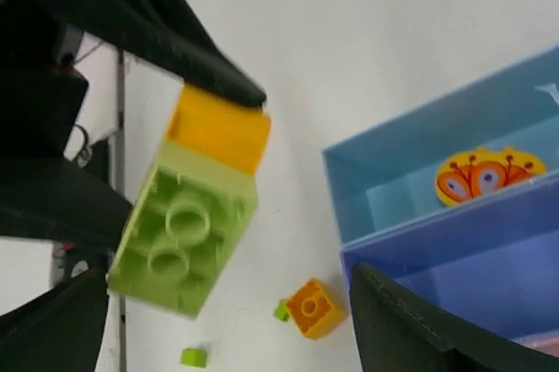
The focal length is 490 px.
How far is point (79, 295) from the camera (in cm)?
12.3
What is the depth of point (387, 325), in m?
0.110
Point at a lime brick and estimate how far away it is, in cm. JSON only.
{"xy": [179, 237], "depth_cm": 14.5}
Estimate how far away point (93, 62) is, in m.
0.745
